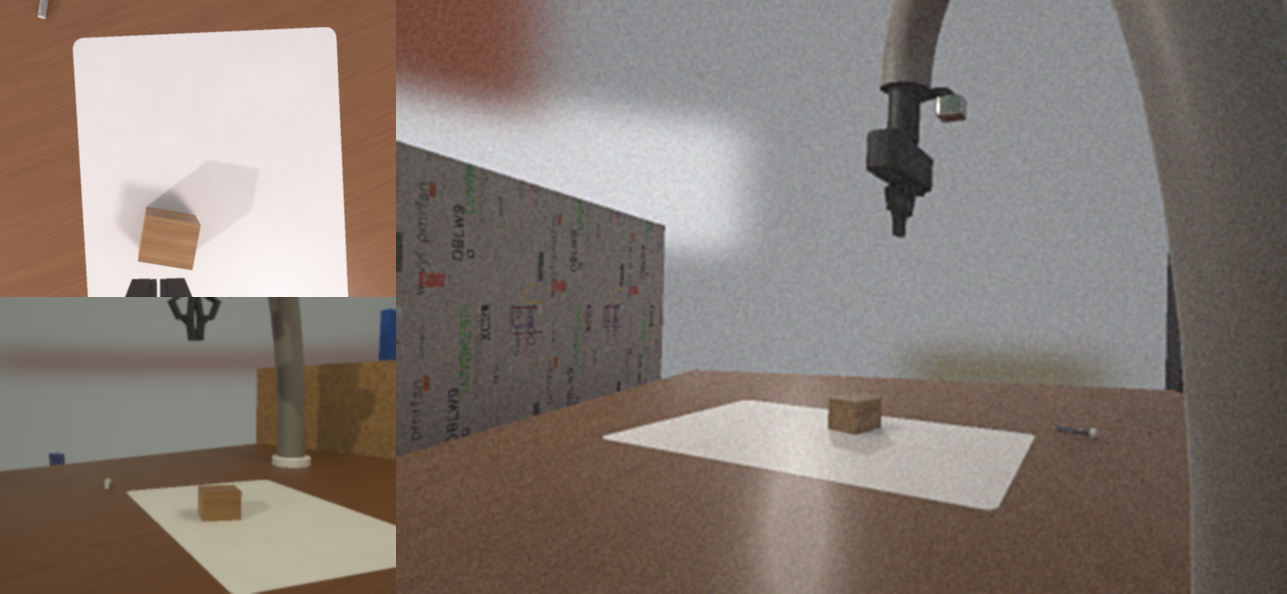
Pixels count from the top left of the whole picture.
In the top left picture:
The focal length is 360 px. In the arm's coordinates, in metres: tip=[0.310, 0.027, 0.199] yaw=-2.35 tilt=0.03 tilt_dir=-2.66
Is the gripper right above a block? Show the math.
Block: pixel (168, 239)
Spot straight below the gripper: (150, 187)
Offset right in the image ≈ 0.016 m
Offset up in the image ≈ -0.043 m
Image right, in the arm's axes = (cos(yaw), sin(yaw)) = (cos(-2.35), sin(-2.35)) = (-0.703, -0.711)
Image up, in the arm's axes = (-sin(yaw), cos(yaw)) = (0.711, -0.703)
Move = offset right * image right + offset up * image up = 0.016 * (-0.703, -0.711) + (-0.043) * (0.711, -0.703) = (-0.042, 0.019) m
New position = tip + move = (0.310, 0.027) + (-0.042, 0.019) = (0.268, 0.046) m
Distance to move = sqrt((-0.042)^2 + 0.019^2) = 0.046 m
Lined up (within 0.02 m)? 0.046 >= 0.02, so no
